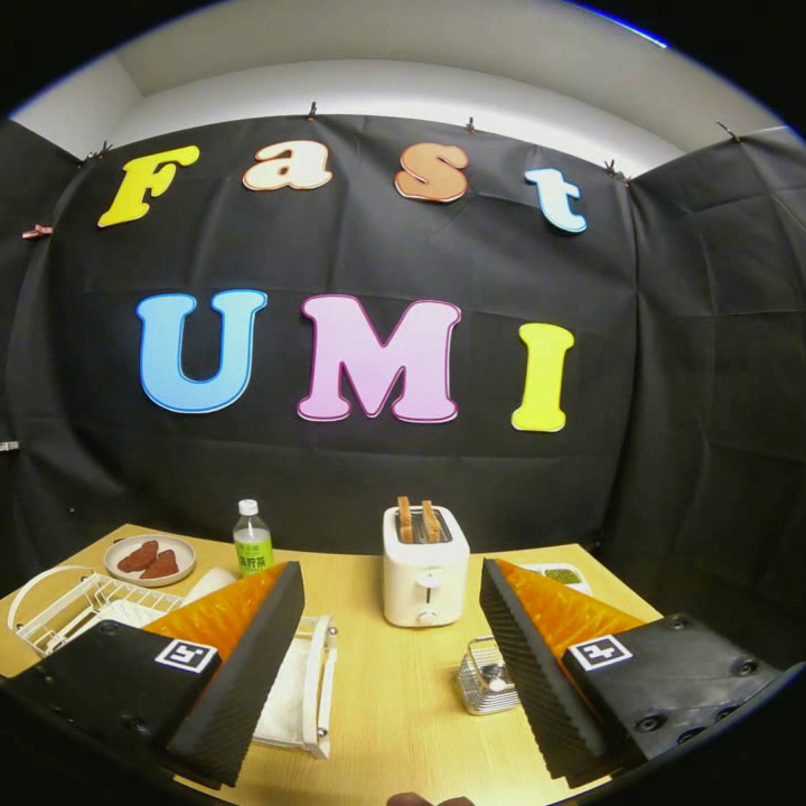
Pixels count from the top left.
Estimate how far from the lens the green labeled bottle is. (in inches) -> Approx. 19.6 inches
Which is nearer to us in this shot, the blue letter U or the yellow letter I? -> The blue letter U
